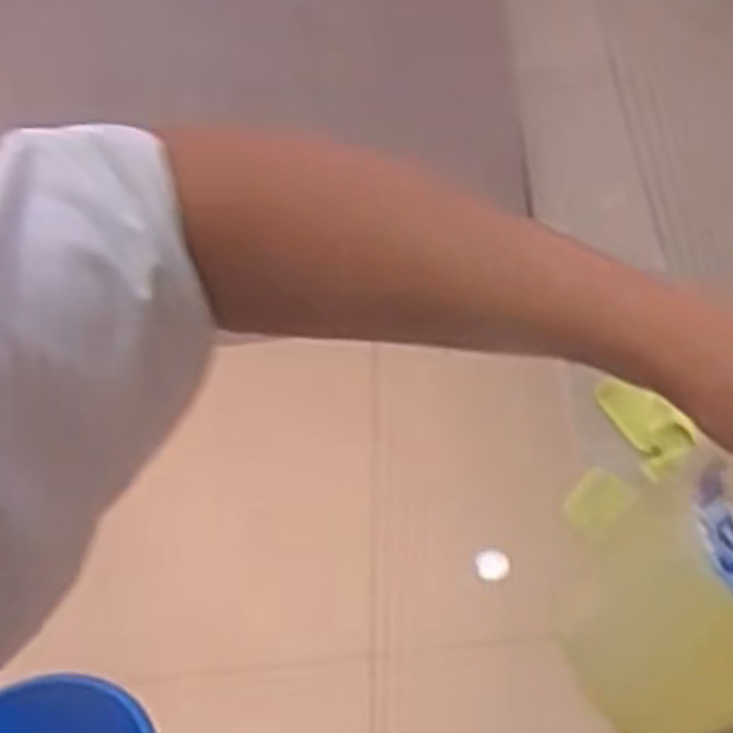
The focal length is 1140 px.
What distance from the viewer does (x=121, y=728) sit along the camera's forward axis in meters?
1.267

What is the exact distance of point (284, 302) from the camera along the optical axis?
403 millimetres

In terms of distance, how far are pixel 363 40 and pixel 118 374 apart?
0.823 meters

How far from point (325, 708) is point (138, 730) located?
1.084 ft

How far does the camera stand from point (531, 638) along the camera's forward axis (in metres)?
1.473

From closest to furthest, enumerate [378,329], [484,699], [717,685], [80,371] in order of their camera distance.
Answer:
[80,371] → [378,329] → [717,685] → [484,699]

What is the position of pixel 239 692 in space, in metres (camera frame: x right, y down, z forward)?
(-0.160, 0.420, 1.566)

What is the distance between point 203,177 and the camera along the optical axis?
15.49 inches

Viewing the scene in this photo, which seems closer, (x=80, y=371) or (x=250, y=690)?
(x=80, y=371)

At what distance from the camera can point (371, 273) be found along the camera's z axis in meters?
0.383

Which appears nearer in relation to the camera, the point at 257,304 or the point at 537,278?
the point at 537,278

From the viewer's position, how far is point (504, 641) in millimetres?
1485

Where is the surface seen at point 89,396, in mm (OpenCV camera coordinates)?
(-80, 8, 350)

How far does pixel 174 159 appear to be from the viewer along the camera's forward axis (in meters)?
0.396

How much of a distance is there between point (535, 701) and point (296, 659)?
32.1cm

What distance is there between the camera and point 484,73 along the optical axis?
3.593ft

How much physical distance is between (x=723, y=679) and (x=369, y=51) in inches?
32.04

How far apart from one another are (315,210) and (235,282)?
0.134 feet

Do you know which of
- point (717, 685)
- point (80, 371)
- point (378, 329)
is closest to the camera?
point (80, 371)

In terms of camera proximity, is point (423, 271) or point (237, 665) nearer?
point (423, 271)

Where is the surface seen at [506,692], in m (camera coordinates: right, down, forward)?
(0.179, 0.405, 1.467)

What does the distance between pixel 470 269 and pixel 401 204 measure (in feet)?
0.108

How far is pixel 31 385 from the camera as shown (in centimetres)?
32.6
